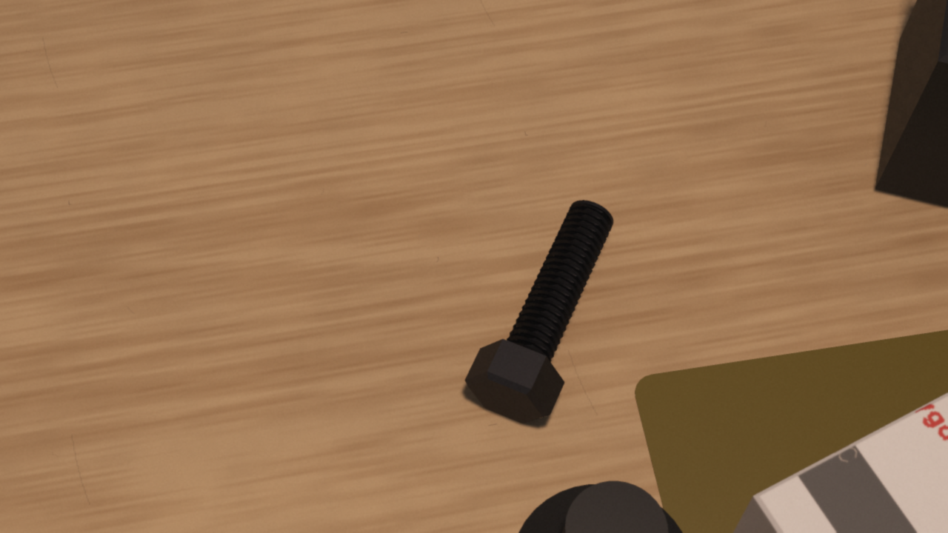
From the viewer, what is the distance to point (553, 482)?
566 millimetres

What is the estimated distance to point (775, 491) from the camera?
27.8 cm

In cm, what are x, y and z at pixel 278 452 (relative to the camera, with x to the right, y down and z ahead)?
(-7.6, 7.2, 56.8)

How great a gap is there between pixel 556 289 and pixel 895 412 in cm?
14.4

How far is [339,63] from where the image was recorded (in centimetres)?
66.2

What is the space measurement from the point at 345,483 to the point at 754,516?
30.2 cm

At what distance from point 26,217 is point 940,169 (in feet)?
1.261

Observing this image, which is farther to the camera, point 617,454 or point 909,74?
point 909,74

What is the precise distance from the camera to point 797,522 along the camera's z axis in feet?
0.902

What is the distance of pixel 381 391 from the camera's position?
583mm

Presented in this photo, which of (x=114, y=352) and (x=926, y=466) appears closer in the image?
(x=926, y=466)

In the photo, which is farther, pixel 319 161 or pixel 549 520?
pixel 319 161

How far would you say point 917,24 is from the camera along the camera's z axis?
2.075ft

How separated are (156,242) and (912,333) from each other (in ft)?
1.037

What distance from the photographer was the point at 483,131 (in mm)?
646

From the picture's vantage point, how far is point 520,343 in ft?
1.863

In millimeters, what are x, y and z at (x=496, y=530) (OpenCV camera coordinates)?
(9, 100, 555)

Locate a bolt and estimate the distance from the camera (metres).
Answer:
[541,323], 0.573 metres
